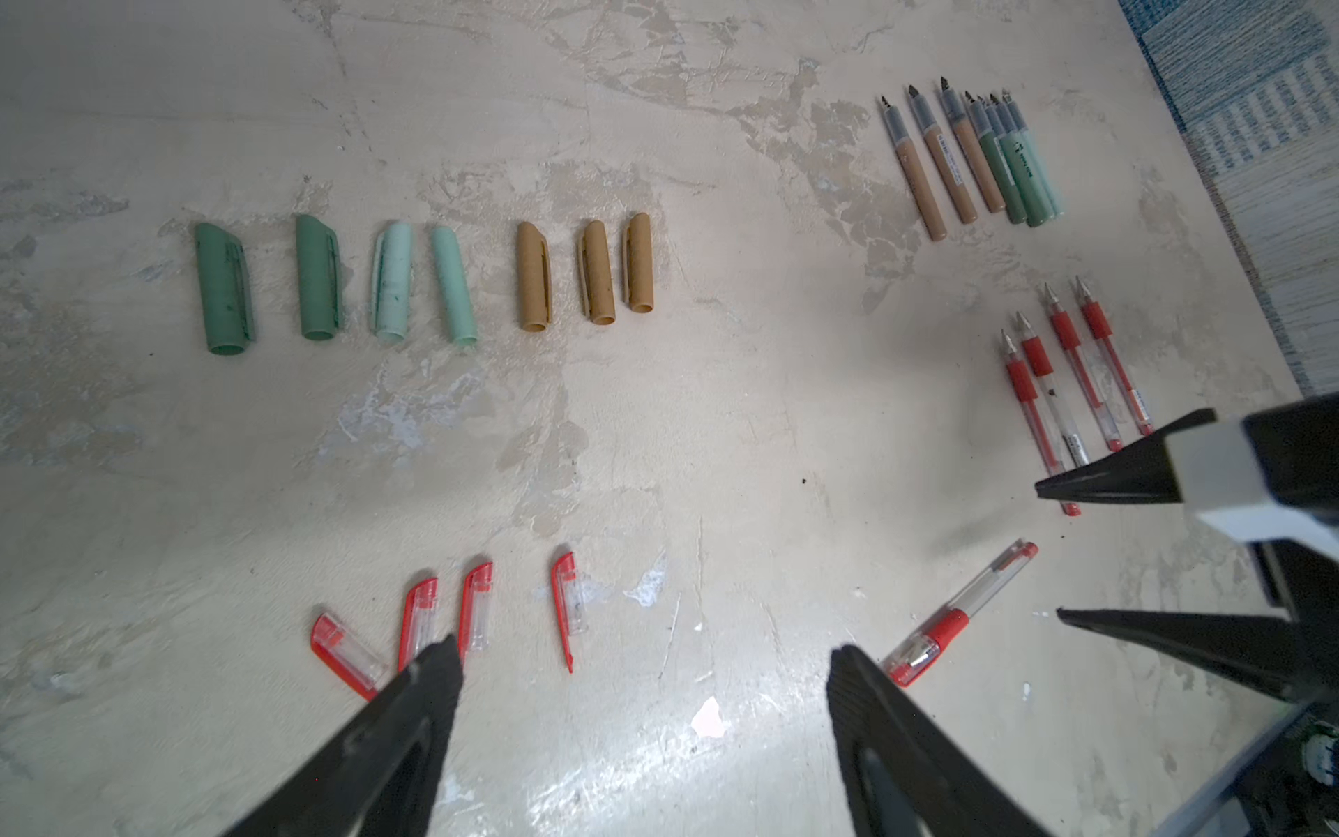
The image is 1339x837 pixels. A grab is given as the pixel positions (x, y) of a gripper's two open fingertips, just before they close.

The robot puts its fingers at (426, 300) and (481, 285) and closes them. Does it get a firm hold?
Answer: Yes

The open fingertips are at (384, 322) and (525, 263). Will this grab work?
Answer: No

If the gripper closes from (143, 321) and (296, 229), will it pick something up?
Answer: No

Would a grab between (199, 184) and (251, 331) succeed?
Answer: No

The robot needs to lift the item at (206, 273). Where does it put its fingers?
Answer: [[178, 297], [275, 288]]

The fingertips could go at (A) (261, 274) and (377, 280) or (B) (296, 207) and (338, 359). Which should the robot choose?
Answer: B

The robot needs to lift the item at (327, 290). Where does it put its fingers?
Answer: [[312, 209], [324, 359]]

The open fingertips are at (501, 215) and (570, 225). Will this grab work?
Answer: No

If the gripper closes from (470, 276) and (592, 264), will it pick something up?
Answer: No

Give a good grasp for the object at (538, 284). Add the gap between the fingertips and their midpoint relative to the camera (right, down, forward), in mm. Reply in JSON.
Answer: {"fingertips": [[536, 345], [543, 224]], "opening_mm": 70, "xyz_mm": [-59, -65, 266]}

